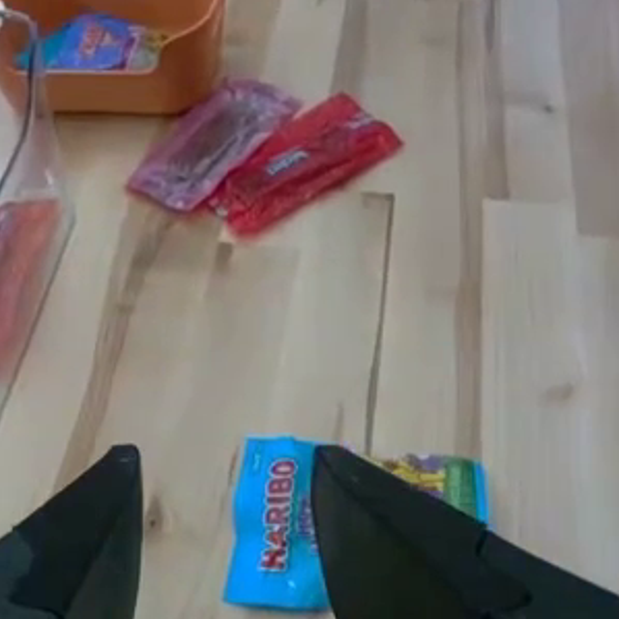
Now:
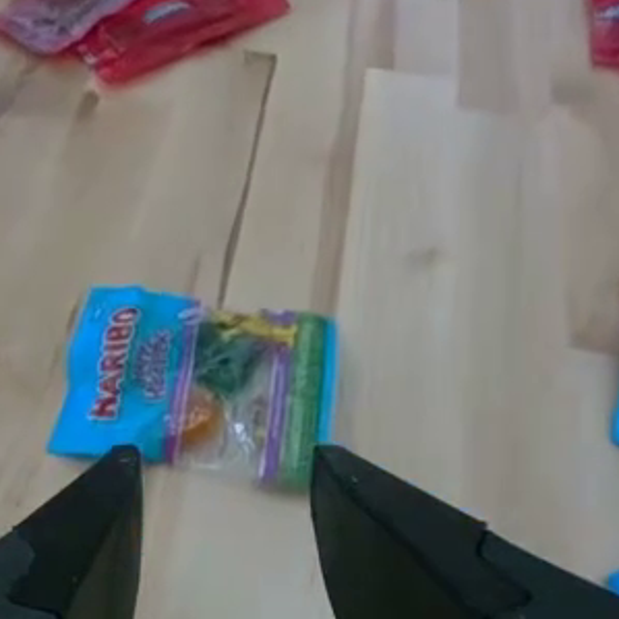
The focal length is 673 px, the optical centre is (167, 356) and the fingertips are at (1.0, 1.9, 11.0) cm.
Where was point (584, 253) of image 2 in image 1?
out of view
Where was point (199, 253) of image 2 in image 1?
[342, 400]
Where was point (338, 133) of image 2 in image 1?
[463, 269]
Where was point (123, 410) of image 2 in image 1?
[291, 562]
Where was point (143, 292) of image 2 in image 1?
[296, 442]
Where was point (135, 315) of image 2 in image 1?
[293, 468]
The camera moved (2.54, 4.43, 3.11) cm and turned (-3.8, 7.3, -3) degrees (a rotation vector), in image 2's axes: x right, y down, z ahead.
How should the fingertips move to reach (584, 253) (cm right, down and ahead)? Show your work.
In image 1: out of view, so can't triangulate
Depth by eye ≈ 27.1 cm
Right of the camera ≈ 17.0 cm
Down from the camera ≈ -4.2 cm
From the fingertips = (right, down, depth) - fingertips = (17.0, -4.2, 27.1) - (1.0, 1.9, 11.0) = (16.0, -6.1, 16.1) cm
Would the fingertips close on that exact spot? no
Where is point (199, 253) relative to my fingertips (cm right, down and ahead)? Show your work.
In image 1: (342, 400)
Lens distortion: small
Without the rotation = (342, 400) rotated by (3.8, -7.3, 3) degrees = (251, 361)
Disparity in y = 361 - 253 = 108 px
Pixels from centre = 361 - 356 = 5 px
Depth = (focal length × move down - pixels from centre × move ahead) / disparity = (673 × 4.43 - 5 × 3.11) / 108 = (2981.39 - 15.55) / 108 = 2965.84 / 108 = 27.5 cm
Right of the camera = (x - centre x) × depth / focal length = (199 - 167) × 27.5 / 673 = 1.3 cm
Down from the camera = (y - centre y) × depth / focal length = (253 - 356) × 27.5 / 673 = -4.2 cm
From the fingertips = (right, down, depth) - fingertips = (1.3, -4.2, 27.5) - (1.0, 1.9, 11.0) = (0.3, -6.1, 16.5) cm
Would the fingertips close on that exact spot? no
